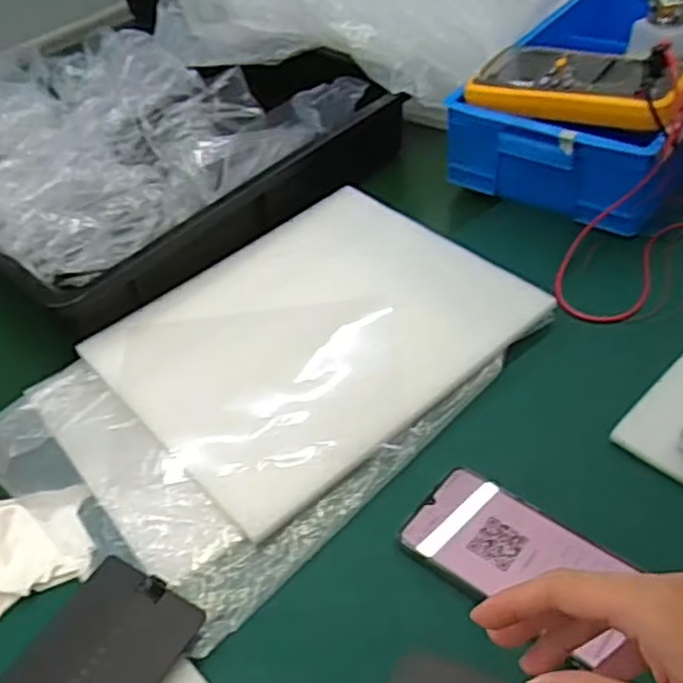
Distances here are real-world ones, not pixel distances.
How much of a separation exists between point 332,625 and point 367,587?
0.031 m

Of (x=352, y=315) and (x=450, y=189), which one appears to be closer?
(x=352, y=315)

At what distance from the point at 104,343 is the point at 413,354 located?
0.825 feet

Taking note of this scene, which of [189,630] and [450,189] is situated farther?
[450,189]

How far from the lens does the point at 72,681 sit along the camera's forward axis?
406mm

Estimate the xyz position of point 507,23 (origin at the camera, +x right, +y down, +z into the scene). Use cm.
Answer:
(15.9, -30.4, 72.7)

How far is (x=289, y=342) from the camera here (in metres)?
0.584

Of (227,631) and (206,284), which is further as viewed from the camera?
(206,284)

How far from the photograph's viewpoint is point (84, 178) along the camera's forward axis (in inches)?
25.54

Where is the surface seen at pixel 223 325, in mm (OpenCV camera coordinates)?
(-97, -13, 601)

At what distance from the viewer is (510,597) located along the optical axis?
29.4 cm

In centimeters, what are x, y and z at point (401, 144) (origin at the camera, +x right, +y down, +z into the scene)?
(6.5, -21.4, 81.7)

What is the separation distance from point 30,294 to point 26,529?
202mm

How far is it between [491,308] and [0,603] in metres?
0.405

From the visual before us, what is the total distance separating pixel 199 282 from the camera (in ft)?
2.129

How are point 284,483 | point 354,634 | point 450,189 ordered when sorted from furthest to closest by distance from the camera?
1. point 450,189
2. point 284,483
3. point 354,634

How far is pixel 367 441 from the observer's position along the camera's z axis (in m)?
0.509

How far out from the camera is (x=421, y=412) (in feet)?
1.723

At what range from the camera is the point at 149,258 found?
2.026ft

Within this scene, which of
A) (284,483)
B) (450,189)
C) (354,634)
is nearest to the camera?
(354,634)

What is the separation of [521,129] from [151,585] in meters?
0.478

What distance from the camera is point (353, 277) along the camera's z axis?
62.5cm

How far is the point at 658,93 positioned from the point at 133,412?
19.07 inches
